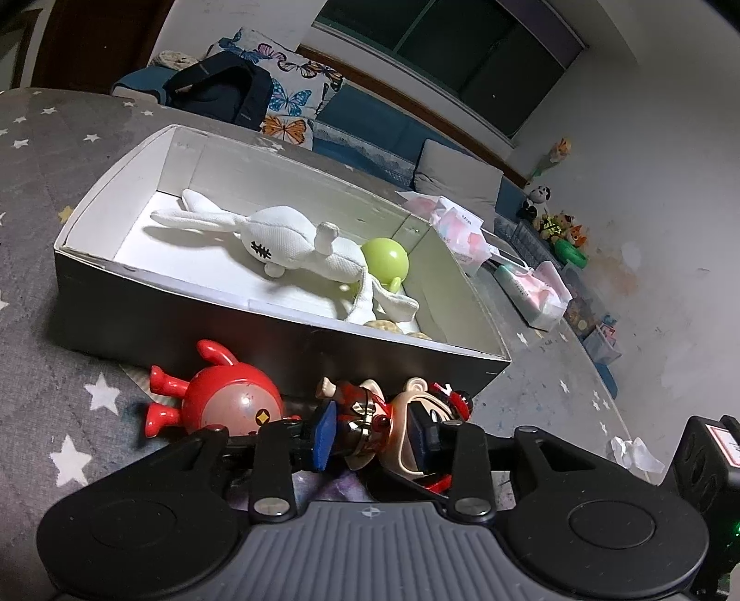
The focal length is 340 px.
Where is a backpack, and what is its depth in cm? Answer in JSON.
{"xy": [227, 88], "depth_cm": 92.3}
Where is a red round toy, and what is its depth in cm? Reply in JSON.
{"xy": [230, 393], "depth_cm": 13.4}
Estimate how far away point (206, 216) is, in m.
0.226
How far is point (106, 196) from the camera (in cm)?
13.8
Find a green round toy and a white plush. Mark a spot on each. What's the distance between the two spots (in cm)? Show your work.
Green round toy: pixel (386, 257), depth: about 29.5 cm
White plush: pixel (278, 236), depth: about 23.8 cm
Offset in the image plane: about 8.1 cm
Depth offset = 29.5 - 23.8 = 5.7 cm
Straight-line distance = sqrt(offset in the image plane^2 + depth offset^2) = sqrt(8.1^2 + 5.7^2) = 9.9 cm
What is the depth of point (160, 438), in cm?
14.4
